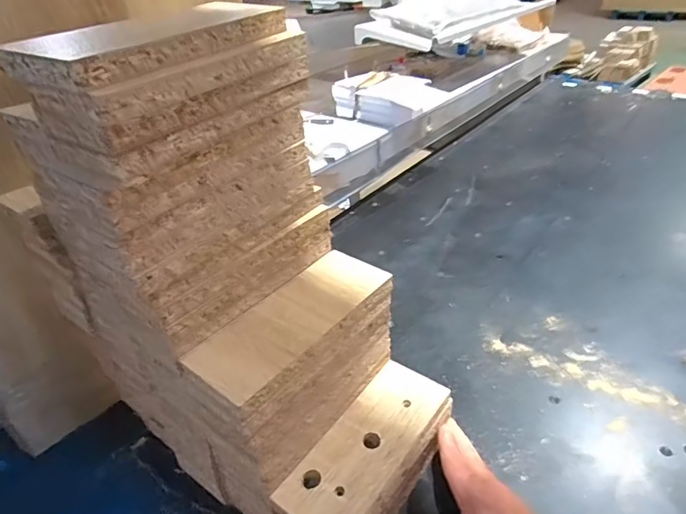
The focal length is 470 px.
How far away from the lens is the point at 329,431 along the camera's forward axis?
1.293 feet

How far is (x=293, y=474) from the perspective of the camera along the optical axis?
364mm

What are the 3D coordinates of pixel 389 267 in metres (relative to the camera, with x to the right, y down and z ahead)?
(0.072, 0.016, 0.719)

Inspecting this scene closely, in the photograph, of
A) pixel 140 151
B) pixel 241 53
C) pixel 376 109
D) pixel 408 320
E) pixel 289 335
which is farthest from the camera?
pixel 376 109

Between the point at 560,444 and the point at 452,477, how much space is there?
14.5 centimetres

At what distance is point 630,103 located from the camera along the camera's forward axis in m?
1.237

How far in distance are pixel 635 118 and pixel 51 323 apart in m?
1.290

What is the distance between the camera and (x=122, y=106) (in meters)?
0.233

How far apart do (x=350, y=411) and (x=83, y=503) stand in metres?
0.266

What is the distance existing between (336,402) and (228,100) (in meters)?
0.245

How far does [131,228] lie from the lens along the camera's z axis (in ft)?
0.882

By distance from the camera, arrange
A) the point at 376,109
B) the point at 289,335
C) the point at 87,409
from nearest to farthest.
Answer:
the point at 289,335
the point at 87,409
the point at 376,109

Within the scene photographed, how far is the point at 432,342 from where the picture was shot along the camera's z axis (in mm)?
575

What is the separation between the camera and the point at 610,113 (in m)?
1.203

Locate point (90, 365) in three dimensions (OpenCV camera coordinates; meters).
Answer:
(-0.258, 0.111, 0.488)

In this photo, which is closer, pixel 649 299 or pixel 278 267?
pixel 278 267

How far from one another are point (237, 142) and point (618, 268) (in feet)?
1.972

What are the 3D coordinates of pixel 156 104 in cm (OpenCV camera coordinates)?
(-9.9, -8.1, 25.0)

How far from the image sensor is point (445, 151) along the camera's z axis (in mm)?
1099

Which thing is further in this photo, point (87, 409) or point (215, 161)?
point (87, 409)

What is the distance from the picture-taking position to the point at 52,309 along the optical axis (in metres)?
0.446

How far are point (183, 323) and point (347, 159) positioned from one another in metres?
0.534

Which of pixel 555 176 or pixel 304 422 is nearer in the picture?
pixel 304 422
